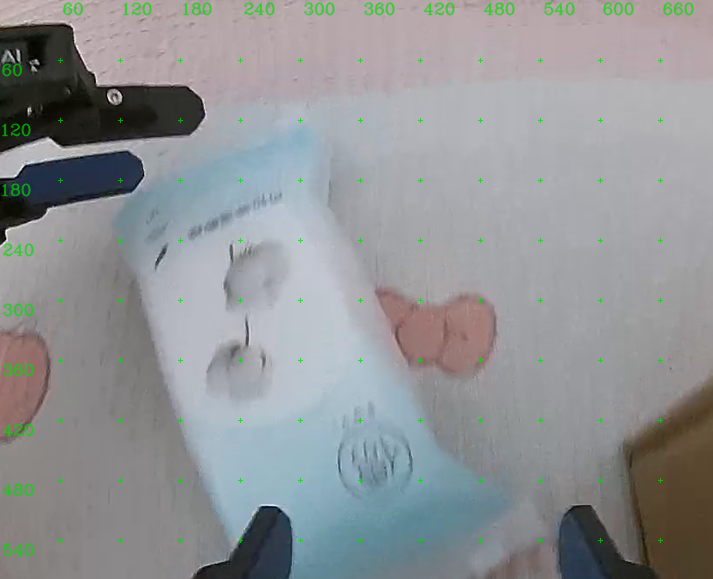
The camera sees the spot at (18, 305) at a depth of 0.309 m.
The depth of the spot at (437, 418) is 0.274 m.
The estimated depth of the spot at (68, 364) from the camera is 0.291 m.
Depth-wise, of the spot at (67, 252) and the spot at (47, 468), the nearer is the spot at (47, 468).
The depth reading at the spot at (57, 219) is 0.331 m.
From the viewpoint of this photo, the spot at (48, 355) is 0.293 m away.
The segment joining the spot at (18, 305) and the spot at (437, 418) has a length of 0.283 m.
